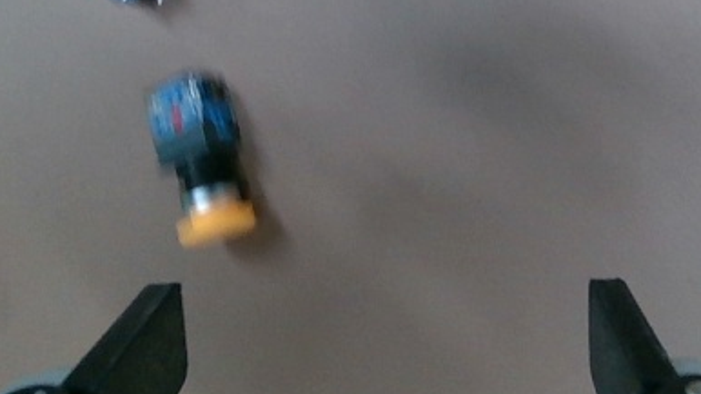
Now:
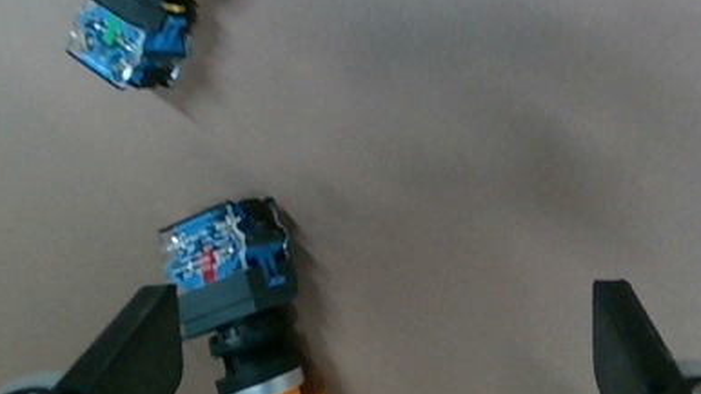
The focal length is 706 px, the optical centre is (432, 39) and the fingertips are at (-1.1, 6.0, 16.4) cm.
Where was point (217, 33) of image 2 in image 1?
out of view
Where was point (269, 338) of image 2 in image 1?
[217, 167]
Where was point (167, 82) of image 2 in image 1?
[155, 1]
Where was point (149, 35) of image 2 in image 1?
out of view
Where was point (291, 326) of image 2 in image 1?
[232, 160]
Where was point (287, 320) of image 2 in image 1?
[230, 157]
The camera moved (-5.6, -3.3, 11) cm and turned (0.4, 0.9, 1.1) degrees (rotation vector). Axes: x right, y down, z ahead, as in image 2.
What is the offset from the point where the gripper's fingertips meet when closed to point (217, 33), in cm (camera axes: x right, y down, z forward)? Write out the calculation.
In image 1: out of view, so can't triangulate
Depth ≈ 28.8 cm
Right of the camera = (x - centre x) × depth / focal length = (217 - 432) × 28.8 / 706 = -8.8 cm
Down from the camera = (y - centre y) × depth / focal length = (33 - 39) × 28.8 / 706 = -0.2 cm
From the fingertips = (right, down, depth) - fingertips = (-8.8, -0.2, 28.8) - (-1.1, 6.0, 16.4) = (-7.7, -6.2, 12.4) cm
Between the fingers? no
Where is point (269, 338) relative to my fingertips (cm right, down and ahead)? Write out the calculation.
In image 1: (217, 167)
Lens distortion: small
Corrected for the turn = (217, 167) rotated by (-0.4, -0.9, -1.1) degrees = (207, 177)
Parallax in y = 177 - 338 = -161 px
Pixels from centre = 177 - 39 = 138 px
Depth = (focal length × move down - pixels from centre × move ahead) / parallax = (706 × (-3.3) - 138 × 11) / (-161) = (-2329.8 - 1518) / (-161) = -3847.8 / (-161) = 23.9 cm
Right of the camera = (x - centre x) × depth / focal length = (269 - 432) × 23.9 / 706 = -5.5 cm
Down from the camera = (y - centre y) × depth / focal length = (338 - 39) × 23.9 / 706 = 10.1 cm
From the fingertips = (right, down, depth) - fingertips = (-5.5, 10.1, 23.9) - (-1.1, 6.0, 16.4) = (-4.4, 4.1, 7.5) cm
Between the fingers? no
